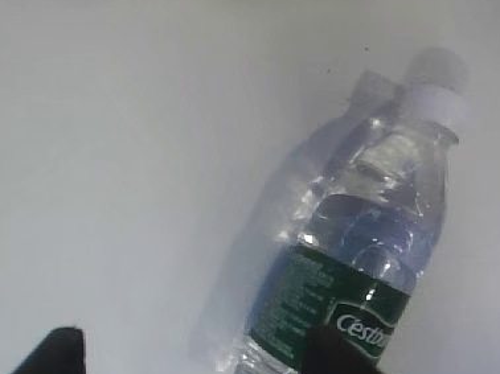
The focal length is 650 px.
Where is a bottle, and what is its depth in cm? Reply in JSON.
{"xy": [355, 262], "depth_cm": 29.5}
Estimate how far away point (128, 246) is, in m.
0.353
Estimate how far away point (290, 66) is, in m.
0.347
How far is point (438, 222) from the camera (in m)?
0.305
